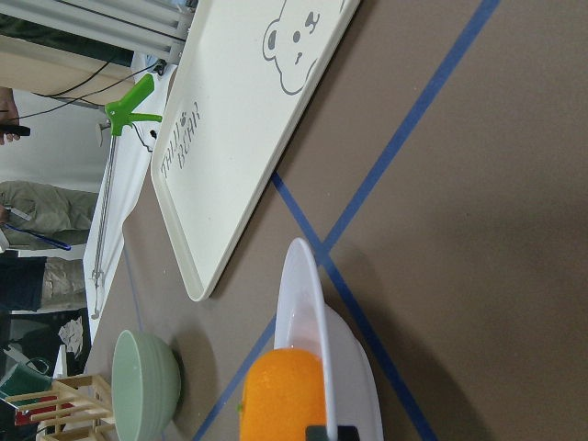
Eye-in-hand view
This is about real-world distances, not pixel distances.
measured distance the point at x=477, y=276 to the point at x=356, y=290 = 3 inches.
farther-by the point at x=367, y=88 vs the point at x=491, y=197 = 3 inches.
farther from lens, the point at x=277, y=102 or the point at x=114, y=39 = The point at x=114, y=39.
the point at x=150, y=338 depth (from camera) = 20 inches.
